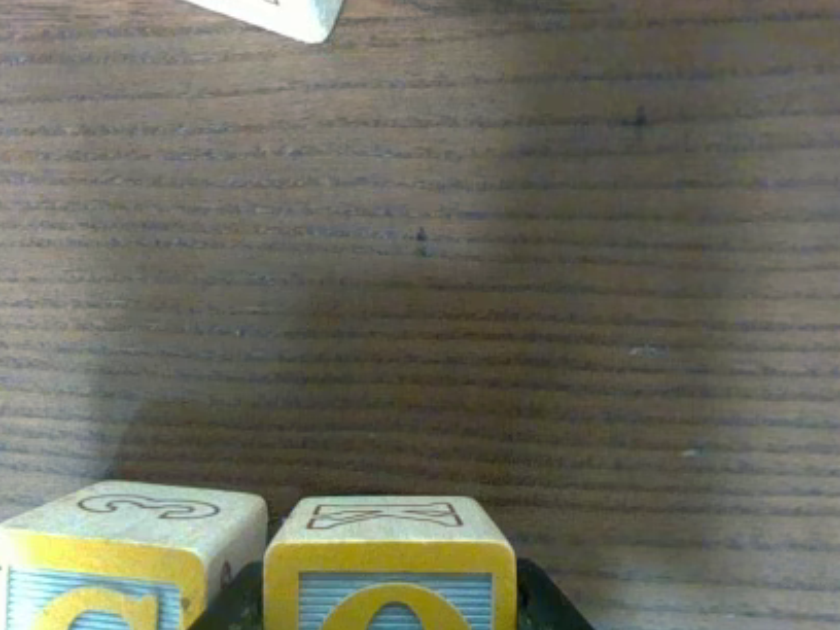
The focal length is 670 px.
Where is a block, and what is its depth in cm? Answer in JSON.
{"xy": [388, 569], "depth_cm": 7.5}
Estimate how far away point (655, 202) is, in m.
0.103
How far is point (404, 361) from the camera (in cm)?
10.8
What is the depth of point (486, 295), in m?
0.106
